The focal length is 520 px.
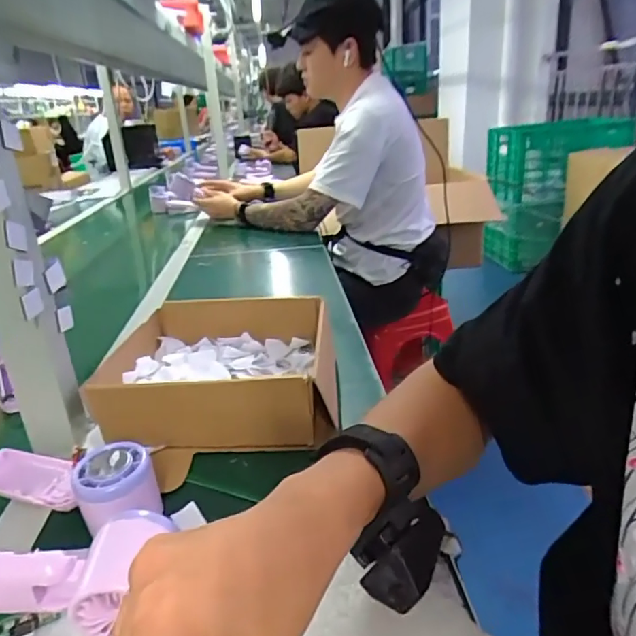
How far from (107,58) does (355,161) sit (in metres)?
1.18

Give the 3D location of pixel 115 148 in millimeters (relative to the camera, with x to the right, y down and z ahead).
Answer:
(-954, -797, 2402)

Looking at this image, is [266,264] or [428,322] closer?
[266,264]

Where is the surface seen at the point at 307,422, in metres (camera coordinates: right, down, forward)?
(-0.009, 0.091, 0.453)

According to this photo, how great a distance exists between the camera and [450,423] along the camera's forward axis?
0.37 m

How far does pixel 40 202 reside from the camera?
0.42 m

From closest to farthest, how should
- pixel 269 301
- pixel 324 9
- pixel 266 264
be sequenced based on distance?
1. pixel 269 301
2. pixel 266 264
3. pixel 324 9

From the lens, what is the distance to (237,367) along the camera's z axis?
0.57 metres

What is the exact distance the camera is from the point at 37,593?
28.6cm

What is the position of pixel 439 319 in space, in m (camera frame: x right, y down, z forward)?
(0.351, 0.004, 1.536)

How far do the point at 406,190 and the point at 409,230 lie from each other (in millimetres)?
104

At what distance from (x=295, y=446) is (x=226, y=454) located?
0.205ft

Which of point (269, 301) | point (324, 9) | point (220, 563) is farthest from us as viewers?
point (324, 9)

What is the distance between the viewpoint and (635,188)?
0.810 ft

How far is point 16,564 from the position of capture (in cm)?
28.7

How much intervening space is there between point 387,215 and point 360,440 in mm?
1110

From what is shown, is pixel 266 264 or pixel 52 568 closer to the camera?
pixel 52 568

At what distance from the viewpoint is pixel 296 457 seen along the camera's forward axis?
45.8 cm

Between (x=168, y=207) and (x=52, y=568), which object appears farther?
(x=168, y=207)

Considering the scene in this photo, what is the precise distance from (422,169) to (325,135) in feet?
2.42

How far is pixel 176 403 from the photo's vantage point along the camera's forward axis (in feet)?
1.48

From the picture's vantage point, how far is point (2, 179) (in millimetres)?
381

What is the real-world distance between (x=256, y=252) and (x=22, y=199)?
2.279 feet
